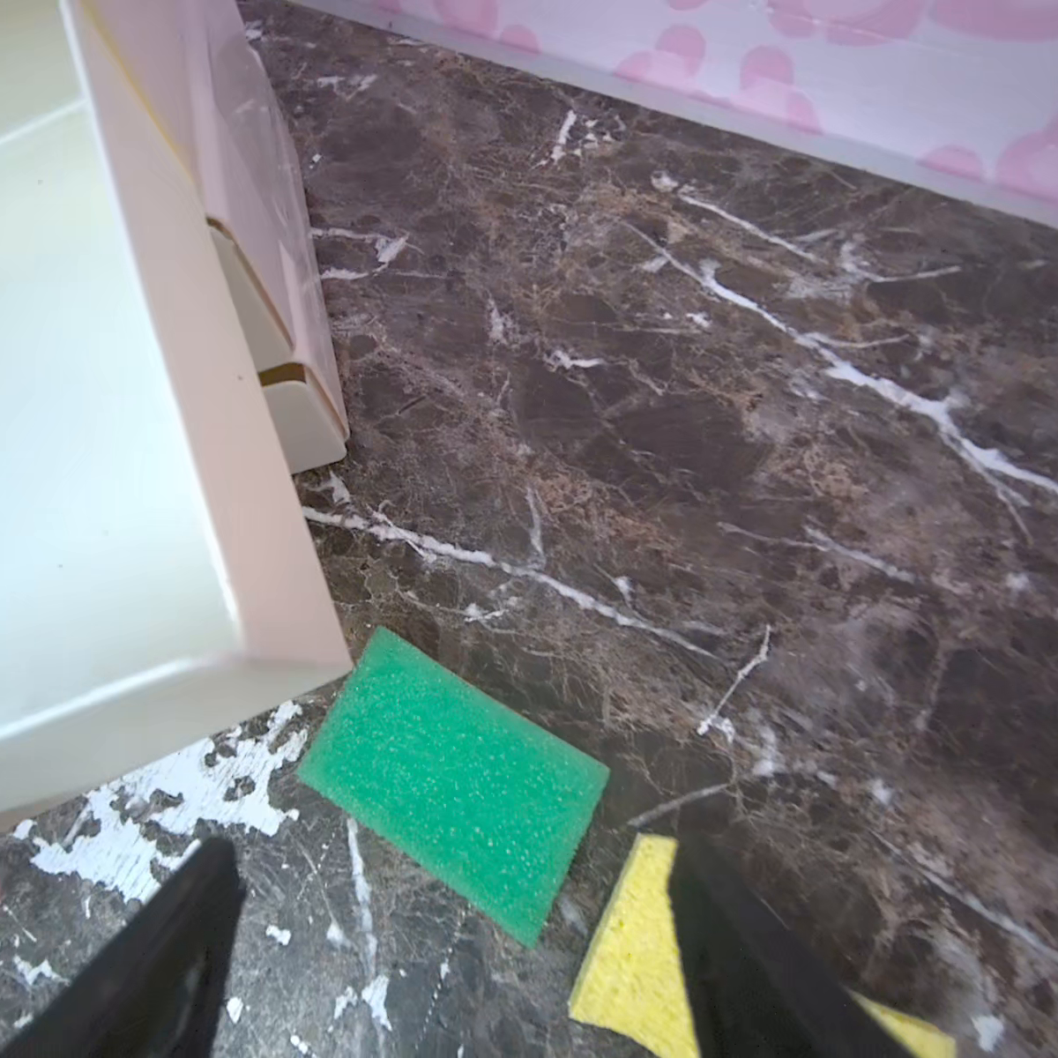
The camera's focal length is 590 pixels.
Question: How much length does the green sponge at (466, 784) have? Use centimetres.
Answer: 11.3cm

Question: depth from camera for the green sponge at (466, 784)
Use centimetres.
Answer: 24.3cm

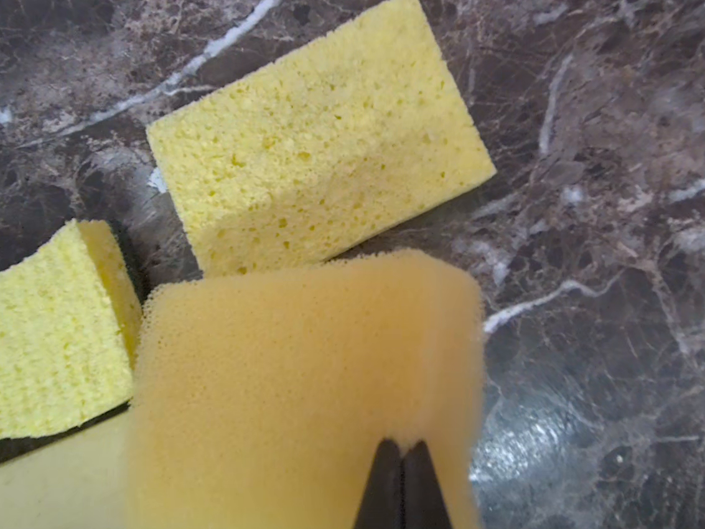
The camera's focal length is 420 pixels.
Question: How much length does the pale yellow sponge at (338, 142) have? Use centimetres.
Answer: 12.2cm

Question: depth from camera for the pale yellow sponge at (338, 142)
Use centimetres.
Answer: 16.9cm

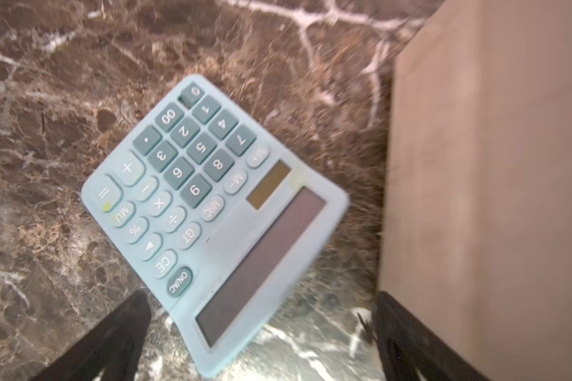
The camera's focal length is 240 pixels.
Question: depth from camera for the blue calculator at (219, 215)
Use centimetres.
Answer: 14.1cm

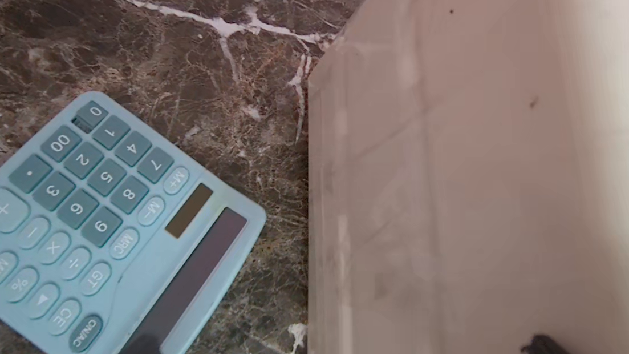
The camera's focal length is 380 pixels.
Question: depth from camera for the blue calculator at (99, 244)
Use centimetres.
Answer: 21.0cm

